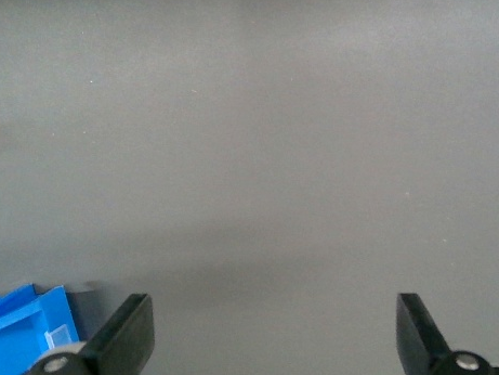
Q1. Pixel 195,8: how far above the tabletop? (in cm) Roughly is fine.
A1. Its height is 0cm.

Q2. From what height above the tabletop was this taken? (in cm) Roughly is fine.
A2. It's 57cm up.

